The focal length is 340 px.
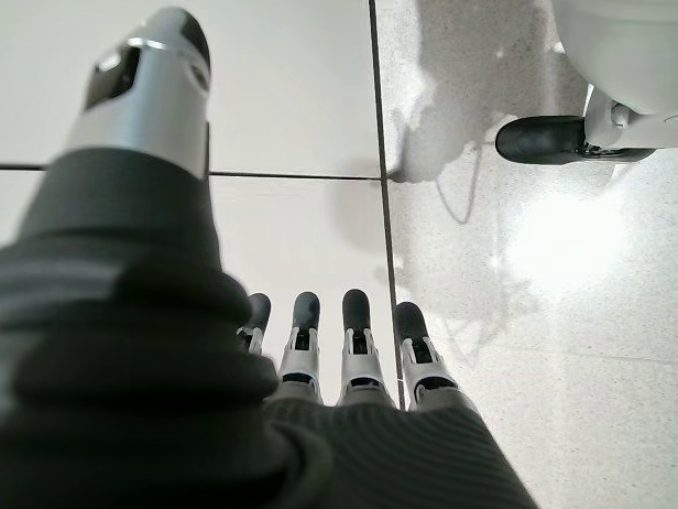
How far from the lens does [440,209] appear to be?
60.2cm

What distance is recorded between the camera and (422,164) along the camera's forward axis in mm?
597

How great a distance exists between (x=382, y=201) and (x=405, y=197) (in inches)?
3.69

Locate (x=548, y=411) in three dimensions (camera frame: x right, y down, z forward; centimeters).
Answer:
(33.6, 25.1, 61.4)

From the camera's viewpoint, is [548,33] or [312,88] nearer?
[312,88]

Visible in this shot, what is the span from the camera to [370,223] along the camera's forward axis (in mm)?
505

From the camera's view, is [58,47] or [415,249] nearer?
[58,47]

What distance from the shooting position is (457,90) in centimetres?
55.5

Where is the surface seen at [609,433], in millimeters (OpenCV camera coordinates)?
(409, 271, 588)

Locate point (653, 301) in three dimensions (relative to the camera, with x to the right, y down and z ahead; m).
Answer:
(0.433, 0.063, 0.528)

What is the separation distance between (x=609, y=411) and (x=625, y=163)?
369mm

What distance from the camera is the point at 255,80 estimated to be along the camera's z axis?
0.291m

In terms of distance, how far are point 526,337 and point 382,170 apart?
358mm

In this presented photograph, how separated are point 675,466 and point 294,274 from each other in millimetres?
643

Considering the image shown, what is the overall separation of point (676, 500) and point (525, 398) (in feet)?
0.773

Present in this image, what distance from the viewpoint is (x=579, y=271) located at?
552 millimetres

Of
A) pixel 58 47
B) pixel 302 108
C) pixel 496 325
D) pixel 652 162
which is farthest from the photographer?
pixel 496 325

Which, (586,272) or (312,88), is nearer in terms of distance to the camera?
(312,88)

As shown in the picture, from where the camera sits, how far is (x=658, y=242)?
0.510 metres

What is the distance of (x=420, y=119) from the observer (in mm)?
583

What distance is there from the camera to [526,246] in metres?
0.568

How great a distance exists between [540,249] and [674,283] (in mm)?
158

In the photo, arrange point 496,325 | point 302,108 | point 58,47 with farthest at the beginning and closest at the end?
point 496,325, point 302,108, point 58,47
